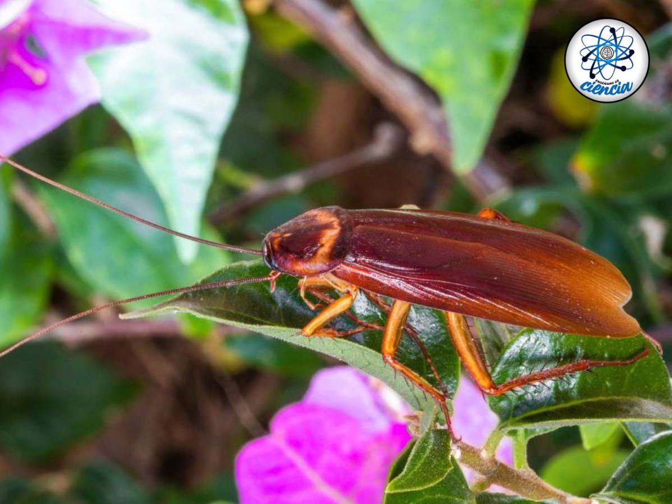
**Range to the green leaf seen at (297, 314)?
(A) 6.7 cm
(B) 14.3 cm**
(B) 14.3 cm

